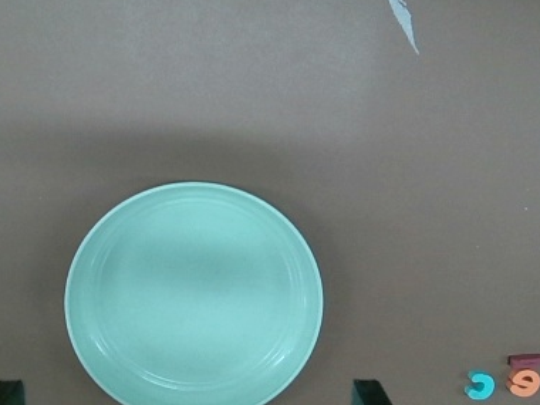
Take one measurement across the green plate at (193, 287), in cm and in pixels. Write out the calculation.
Actual span ≈ 19.7 cm
Edge pixels: (66, 302), (321, 302)
Span in the image = 321 − 66 = 255 px
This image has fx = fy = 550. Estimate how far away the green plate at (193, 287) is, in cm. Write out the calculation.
Depth = focal length × actual span ÷ span in the image = 550 × 19.7 ÷ 255 = 42.5 cm
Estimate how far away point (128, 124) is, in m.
0.42
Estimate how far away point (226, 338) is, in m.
0.45
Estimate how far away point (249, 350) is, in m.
0.45
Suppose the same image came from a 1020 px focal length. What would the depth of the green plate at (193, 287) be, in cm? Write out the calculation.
Depth = focal length × actual span ÷ span in the image = 1020 × 19.7 ÷ 255 = 78.8 cm
